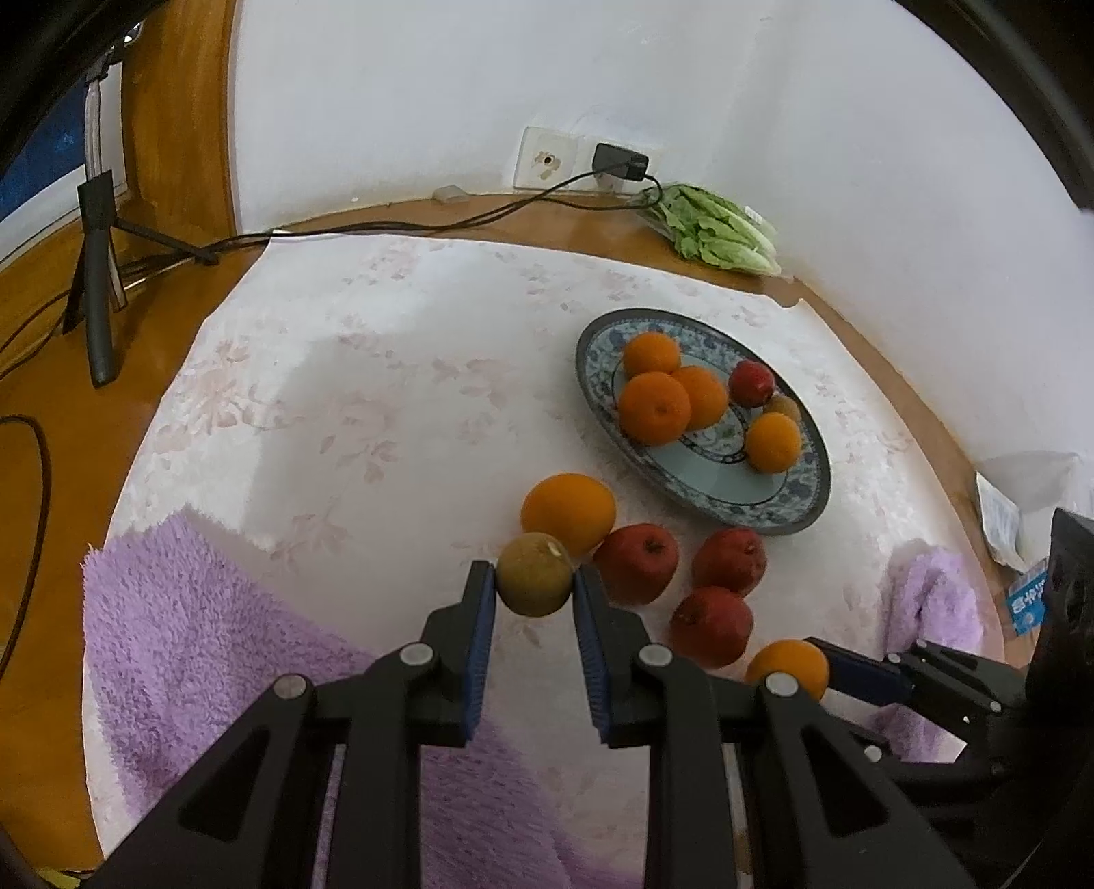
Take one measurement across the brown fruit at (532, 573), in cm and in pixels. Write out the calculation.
Physical size ≈ 2.4 cm
Endpoints: (511, 541), (557, 610)
Apparent size = √((557 - 511)² + (610 - 541)²) = 83 px
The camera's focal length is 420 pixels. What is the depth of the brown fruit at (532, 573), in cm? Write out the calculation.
Depth = focal length × physical size / apparent size = 420 × 2.4 / 83 = 12.1 cm
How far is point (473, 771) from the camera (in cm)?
9.6
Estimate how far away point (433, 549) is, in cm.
15.5
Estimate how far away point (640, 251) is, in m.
0.405
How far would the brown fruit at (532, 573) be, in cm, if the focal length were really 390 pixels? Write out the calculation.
Depth = focal length × physical size / apparent size = 390 × 2.4 / 83 = 11.3 cm
